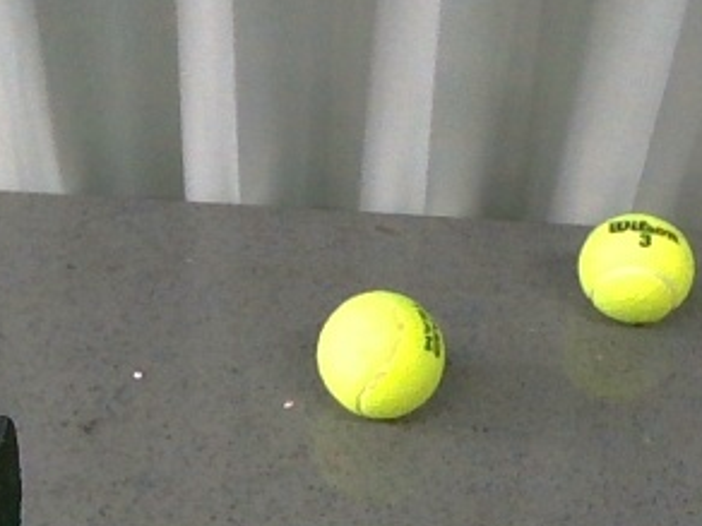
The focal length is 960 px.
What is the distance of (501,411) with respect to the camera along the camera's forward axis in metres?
0.527

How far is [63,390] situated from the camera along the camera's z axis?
0.512 meters

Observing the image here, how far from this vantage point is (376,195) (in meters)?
0.718

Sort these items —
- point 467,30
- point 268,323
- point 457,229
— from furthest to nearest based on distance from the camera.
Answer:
point 457,229, point 467,30, point 268,323

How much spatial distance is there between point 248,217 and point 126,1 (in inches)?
6.79

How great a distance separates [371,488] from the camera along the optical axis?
0.469m

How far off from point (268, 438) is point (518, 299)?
0.215m

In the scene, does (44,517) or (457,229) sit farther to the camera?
(457,229)

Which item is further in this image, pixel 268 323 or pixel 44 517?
pixel 268 323

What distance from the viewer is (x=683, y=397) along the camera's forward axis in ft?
1.813

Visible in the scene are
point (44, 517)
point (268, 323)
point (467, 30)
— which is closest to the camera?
point (44, 517)

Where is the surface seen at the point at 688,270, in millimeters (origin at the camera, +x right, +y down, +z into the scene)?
(206, 4, 594)

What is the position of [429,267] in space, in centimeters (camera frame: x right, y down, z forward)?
(5.2, 0.3, 65.4)

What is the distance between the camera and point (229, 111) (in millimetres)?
668

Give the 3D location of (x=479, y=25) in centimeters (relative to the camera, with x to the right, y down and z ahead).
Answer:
(8.5, -15.8, 63.9)

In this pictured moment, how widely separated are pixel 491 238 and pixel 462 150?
6.7cm

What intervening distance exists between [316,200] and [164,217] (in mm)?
118

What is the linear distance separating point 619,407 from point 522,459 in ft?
0.258

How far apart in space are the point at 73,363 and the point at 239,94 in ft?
0.747

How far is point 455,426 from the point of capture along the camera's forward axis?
51.4 cm

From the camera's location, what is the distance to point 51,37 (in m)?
0.645

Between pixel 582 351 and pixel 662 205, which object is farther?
pixel 662 205

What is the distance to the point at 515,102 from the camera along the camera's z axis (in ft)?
2.241
